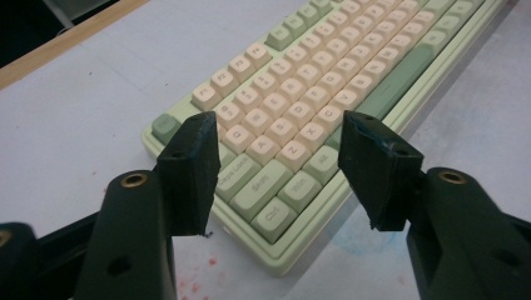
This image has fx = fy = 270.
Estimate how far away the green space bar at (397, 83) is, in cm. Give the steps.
True span: about 1.7 cm
Endpoints: (389, 75), (406, 91)
Span in pixels = sqrt((406 - 389)^2 + (91 - 75)^2) = 23 px
Depth = focal length * true span / span in pixels = 270 * 1.7 / 23 = 20.0 cm
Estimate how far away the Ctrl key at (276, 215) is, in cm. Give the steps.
True span: about 2.2 cm
Endpoints: (260, 234), (287, 205)
Span in pixels = sqrt((287 - 260)^2 + (234 - 205)^2) = 40 px
Depth = focal length * true span / span in pixels = 270 * 2.2 / 40 = 14.8 cm
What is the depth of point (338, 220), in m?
0.175
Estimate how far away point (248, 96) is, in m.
0.200
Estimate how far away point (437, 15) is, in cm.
22.8
